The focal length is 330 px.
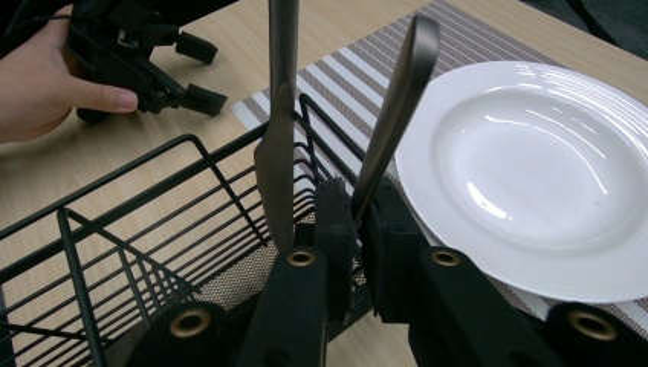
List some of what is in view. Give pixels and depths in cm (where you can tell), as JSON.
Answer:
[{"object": "dark utensil handle", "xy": [398, 100]}, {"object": "black wire caddy", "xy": [155, 230]}, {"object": "white plate", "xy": [537, 170], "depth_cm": 26.9}, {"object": "striped placemat", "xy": [359, 78], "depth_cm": 35.1}, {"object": "knife", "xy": [278, 129], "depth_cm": 15.2}]

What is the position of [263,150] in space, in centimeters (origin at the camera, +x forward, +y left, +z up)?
(15.7, 2.8, 1.5)

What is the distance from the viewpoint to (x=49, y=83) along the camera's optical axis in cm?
25.7

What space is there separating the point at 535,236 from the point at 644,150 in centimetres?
10.8

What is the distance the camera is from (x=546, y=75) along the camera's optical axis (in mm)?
290

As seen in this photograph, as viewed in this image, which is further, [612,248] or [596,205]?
[596,205]

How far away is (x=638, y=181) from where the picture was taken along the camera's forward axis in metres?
0.242

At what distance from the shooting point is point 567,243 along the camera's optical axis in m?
0.230

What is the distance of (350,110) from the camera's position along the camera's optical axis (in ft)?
1.078

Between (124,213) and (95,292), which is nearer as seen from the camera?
(124,213)

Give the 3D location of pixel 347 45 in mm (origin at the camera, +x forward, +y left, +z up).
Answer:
(382, -28, 159)

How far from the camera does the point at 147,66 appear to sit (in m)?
0.287

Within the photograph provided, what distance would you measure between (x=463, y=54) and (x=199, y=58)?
29.3 centimetres

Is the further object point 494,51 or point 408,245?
point 494,51

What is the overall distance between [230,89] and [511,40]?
317 millimetres

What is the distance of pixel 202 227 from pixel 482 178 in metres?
0.231

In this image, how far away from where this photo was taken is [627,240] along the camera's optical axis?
217 millimetres

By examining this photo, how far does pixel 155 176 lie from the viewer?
301 millimetres
